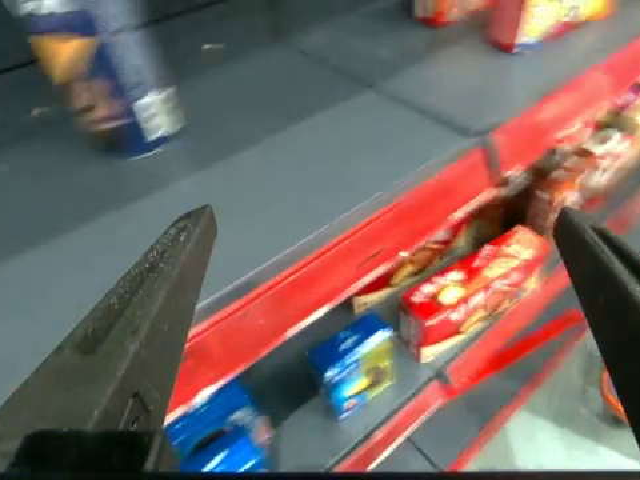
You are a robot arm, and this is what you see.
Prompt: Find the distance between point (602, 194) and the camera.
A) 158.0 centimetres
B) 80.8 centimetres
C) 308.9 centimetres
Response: B

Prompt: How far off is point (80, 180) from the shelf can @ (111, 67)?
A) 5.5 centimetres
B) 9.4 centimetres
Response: B

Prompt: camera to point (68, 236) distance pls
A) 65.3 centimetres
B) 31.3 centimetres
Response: B

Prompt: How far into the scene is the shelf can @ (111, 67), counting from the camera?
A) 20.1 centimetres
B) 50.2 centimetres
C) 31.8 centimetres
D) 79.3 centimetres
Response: C

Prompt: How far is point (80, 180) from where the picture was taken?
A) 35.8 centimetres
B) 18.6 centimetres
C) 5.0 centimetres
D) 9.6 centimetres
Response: A

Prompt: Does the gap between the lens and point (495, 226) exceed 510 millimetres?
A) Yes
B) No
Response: A

